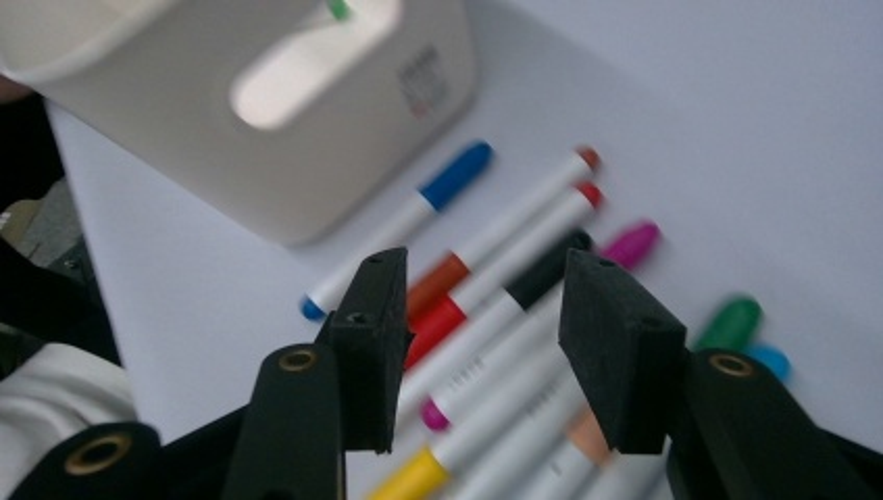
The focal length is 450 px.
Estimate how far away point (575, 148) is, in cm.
24.8
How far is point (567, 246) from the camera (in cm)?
21.4
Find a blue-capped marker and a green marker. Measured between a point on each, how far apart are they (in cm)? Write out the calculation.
Blue-capped marker: at (436, 192), depth: about 24.7 cm
Green marker: at (732, 328), depth: about 17.9 cm
Offset in the image plane: about 13.4 cm
Depth offset = 24.7 - 17.9 = 6.8 cm
Total distance = sqrt(offset in the image plane^2 + depth offset^2) = sqrt(13.4^2 + 6.8^2) = 15.0 cm
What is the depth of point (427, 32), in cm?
21.4
